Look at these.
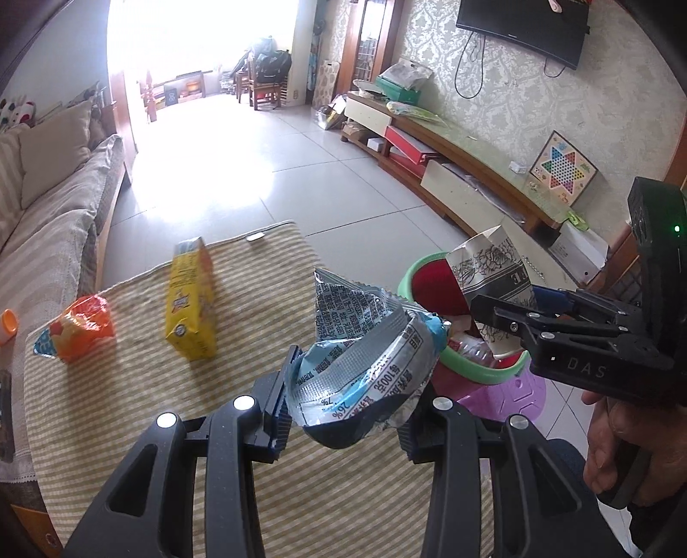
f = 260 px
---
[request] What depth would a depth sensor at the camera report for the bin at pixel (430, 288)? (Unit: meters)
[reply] It's 0.497 metres away.
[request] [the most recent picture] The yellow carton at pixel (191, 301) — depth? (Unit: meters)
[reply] Depth: 0.229 metres.
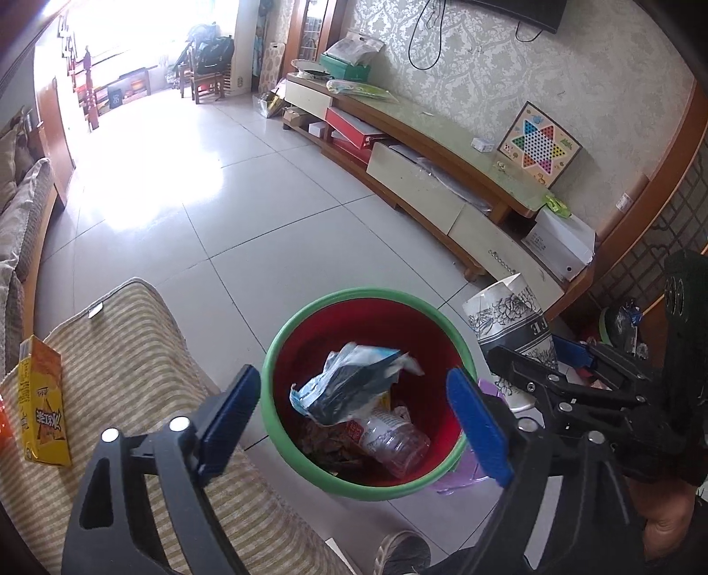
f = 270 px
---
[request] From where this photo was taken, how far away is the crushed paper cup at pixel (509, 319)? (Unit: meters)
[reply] 0.149 metres from the camera.
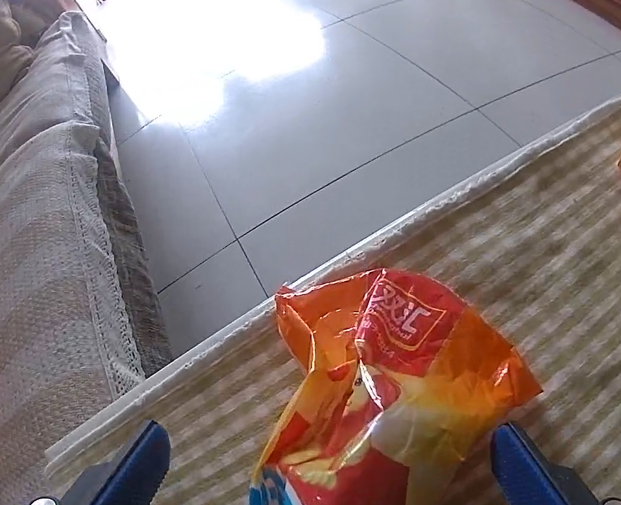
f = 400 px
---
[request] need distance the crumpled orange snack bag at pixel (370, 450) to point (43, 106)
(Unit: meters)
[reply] I get 0.813 metres.
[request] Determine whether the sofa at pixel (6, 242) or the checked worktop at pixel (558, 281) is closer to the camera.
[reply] The checked worktop is in front.
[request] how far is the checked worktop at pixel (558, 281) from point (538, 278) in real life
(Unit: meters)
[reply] Roughly 0.010 metres.
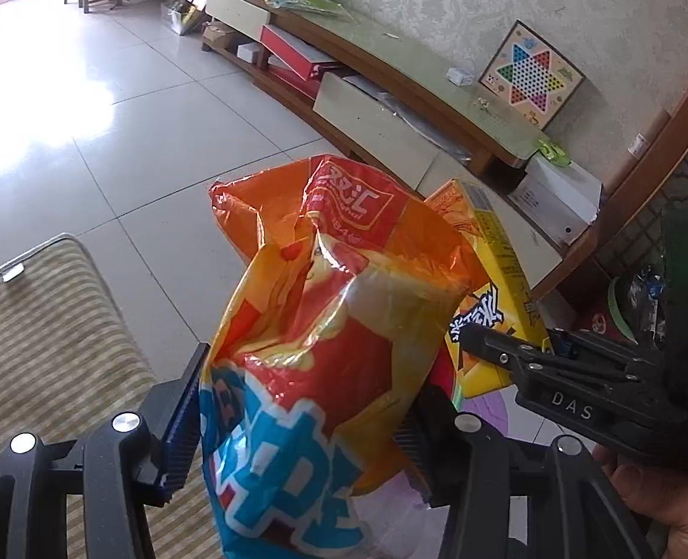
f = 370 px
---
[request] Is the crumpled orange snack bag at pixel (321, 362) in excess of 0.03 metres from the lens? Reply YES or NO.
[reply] YES
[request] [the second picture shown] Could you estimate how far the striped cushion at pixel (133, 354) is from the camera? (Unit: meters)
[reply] Maybe 0.207 metres.
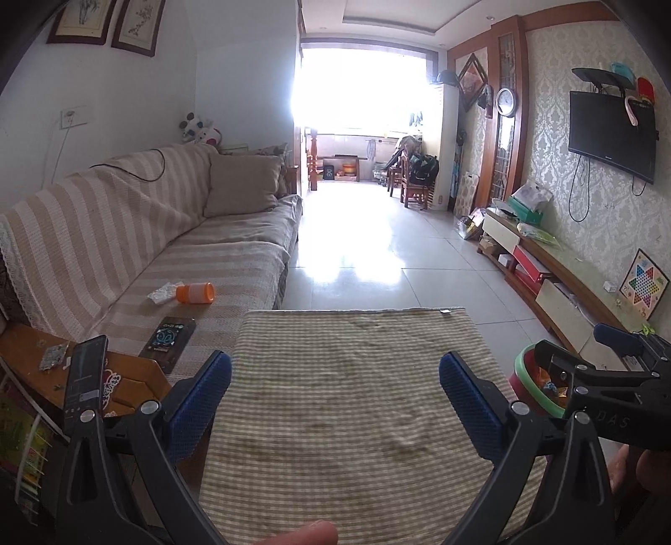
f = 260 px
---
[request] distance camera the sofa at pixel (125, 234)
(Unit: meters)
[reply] That's 0.711 metres.
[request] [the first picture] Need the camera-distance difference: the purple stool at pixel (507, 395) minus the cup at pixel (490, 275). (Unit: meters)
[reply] 0.348 metres more distance.
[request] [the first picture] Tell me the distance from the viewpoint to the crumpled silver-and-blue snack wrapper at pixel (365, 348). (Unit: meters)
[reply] The camera is 0.083 metres from the crumpled silver-and-blue snack wrapper at pixel (365, 348).
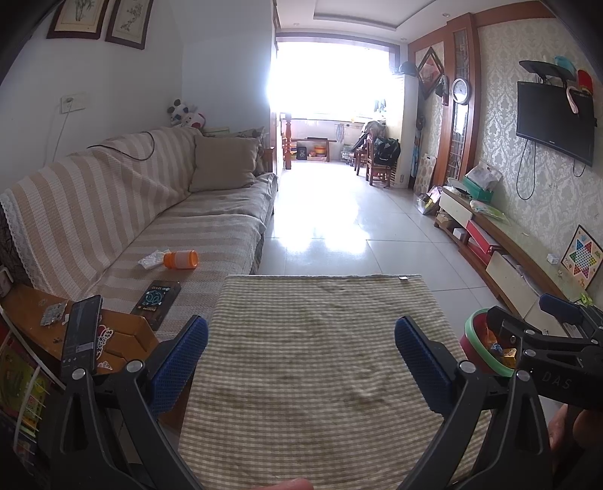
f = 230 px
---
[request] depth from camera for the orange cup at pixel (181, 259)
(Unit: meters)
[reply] About 0.678 metres.
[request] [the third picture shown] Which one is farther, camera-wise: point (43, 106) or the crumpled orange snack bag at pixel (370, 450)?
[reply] Point (43, 106) is farther.
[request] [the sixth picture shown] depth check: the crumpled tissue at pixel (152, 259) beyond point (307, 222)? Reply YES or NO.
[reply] NO
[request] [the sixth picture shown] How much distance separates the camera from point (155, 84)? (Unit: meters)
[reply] Point (155, 84) sits about 1.130 metres away.
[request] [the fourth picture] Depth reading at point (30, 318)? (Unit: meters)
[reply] 0.228 metres or so.
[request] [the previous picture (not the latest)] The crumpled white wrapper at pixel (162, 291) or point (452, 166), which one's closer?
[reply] the crumpled white wrapper at pixel (162, 291)
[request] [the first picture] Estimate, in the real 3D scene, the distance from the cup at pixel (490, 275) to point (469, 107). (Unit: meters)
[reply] About 1.641 metres, straight-line.
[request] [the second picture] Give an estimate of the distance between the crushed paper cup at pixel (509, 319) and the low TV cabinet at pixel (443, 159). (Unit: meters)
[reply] They're about 0.903 metres apart.
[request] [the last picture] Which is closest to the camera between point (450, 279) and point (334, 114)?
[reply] Point (450, 279) is closest.
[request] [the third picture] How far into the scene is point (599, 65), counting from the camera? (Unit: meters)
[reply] The depth is 0.820 metres.
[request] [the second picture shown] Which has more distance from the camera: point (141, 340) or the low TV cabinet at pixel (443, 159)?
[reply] Looks like the low TV cabinet at pixel (443, 159).
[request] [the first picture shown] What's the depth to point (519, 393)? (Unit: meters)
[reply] 0.506 metres or so.
